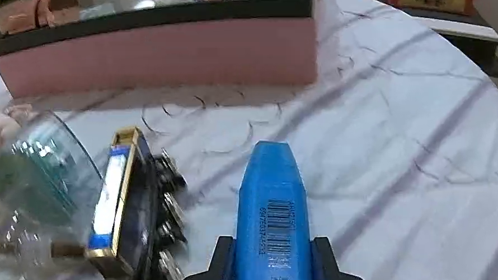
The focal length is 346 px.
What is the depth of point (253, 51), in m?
0.202
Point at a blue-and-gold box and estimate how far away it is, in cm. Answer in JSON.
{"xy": [115, 198], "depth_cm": 13.9}
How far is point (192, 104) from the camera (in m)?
0.208
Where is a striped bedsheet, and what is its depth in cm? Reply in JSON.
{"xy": [389, 169], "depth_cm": 15.7}
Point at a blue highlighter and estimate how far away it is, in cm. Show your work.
Pixel: (271, 259)
Endpoints: (236, 261), (312, 261)
Size in the image = 312 - 236 = 76 px
Actual size: about 2.5 cm
Distance = focal length * actual size / size in the image = 346 * 2.5 / 76 = 11.4 cm
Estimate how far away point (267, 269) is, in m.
0.104
